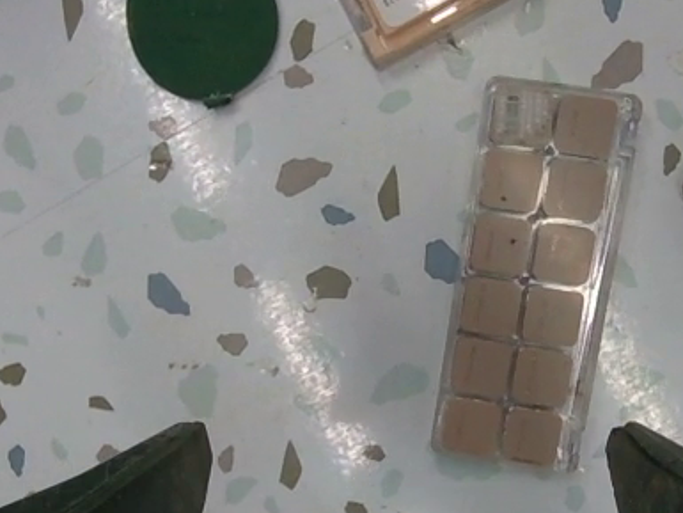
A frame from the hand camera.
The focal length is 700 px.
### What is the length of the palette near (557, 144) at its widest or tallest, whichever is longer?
Approximately 4.9 inches.

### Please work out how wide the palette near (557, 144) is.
Approximately 1.9 inches.

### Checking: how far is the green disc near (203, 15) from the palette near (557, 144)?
Approximately 5.1 inches.

